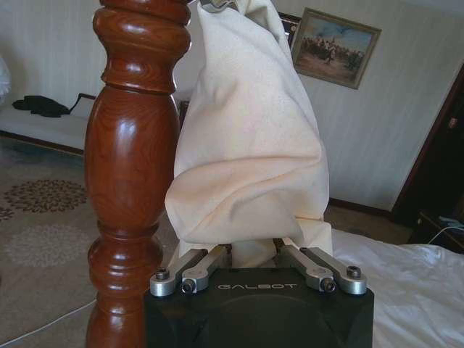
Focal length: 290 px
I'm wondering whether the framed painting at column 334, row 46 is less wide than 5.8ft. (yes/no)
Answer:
yes
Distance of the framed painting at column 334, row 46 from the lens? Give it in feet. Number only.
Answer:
9.8
